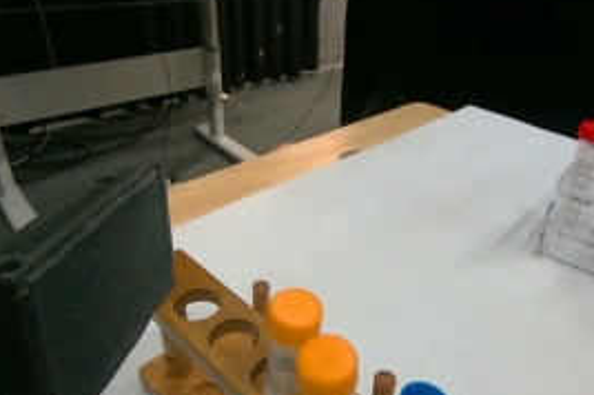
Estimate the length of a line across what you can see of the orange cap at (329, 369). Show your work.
Real size: about 1.9 cm
Edges: (298, 369), (355, 369)
Size in the image = 355 - 298 = 57 px
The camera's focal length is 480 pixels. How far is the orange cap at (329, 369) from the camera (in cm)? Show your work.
Distance from the camera = focal length * real size / size in the image = 480 * 1.9 / 57 = 16.0 cm
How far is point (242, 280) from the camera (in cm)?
37.8
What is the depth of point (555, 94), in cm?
122.0
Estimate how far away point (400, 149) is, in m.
0.609
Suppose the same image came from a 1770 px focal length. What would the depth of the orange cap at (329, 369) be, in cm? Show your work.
Distance from the camera = focal length * real size / size in the image = 1770 * 1.9 / 57 = 59.0 cm
